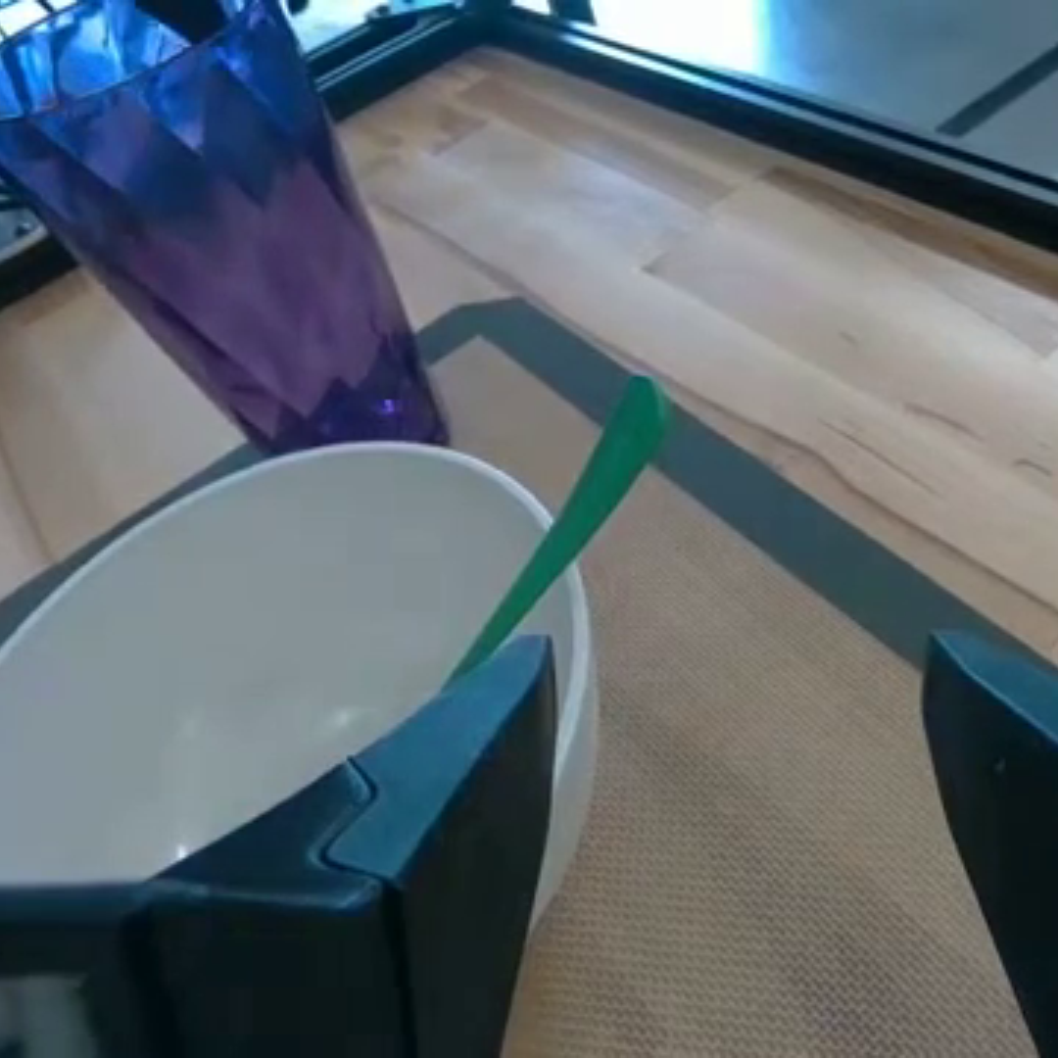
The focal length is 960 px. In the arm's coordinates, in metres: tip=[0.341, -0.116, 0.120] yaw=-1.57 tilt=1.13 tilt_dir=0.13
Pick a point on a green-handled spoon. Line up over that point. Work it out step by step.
Green-handled spoon: pixel (639, 415)
Spot straight below the gripper: (881, 1009)
Offset right in the image ≈ -0.024 m
Offset up in the image ≈ 0.081 m
Image right, in the arm's axes = (cos(yaw), sin(yaw)) = (cos(-1.57), sin(-1.57)) = (0.001, -1.000)
Image up, in the arm's axes = (-sin(yaw), cos(yaw)) = (1.000, 0.001)
Move = offset right × image right + offset up × image up = -0.024 × (0.001, -1.000) + 0.081 × (1.000, 0.001) = (0.081, 0.024) m
Target = tip + move = (0.341, -0.116) + (0.081, 0.024) = (0.422, -0.092) m
Length of the move = √(0.081² + 0.024²) = 0.084 m
Lined up already (within 0.02 m)? 0.084 ≥ 0.02, so no
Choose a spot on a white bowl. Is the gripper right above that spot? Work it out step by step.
White bowl: pixel (268, 621)
Spot straight below the gripper: (881, 1009)
Offset right in the image ≈ -0.142 m
Offset up in the image ≈ 0.090 m
Image right, in the arm's axes = (cos(yaw), sin(yaw)) = (cos(-1.57), sin(-1.57)) = (0.001, -1.000)
Image up, in the arm's axes = (-sin(yaw), cos(yaw)) = (1.000, 0.001)
Move = offset right × image right + offset up × image up = -0.142 × (0.001, -1.000) + 0.090 × (1.000, 0.001) = (0.090, 0.142) m
Target = tip + move = (0.341, -0.116) + (0.090, 0.142) = (0.431, 0.026) m
Length of the move = √(0.090² + 0.142²) = 0.168 m
Lined up (within 0.02 m)? 0.168 ≥ 0.02, so no
